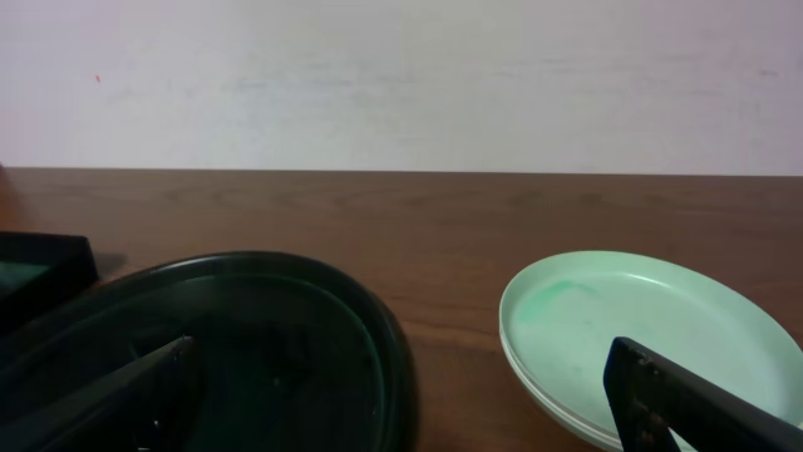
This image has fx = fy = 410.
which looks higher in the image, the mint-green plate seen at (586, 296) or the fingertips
In the image, the mint-green plate seen at (586, 296) appears higher than the fingertips.

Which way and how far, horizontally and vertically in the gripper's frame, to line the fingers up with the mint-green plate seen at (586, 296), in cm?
Move 15.5 centimeters to the right and 12.3 centimeters down.

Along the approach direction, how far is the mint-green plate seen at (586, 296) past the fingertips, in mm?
It's 211 millimeters.

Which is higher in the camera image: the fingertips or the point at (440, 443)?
In the camera image, the fingertips appear higher than the point at (440, 443).

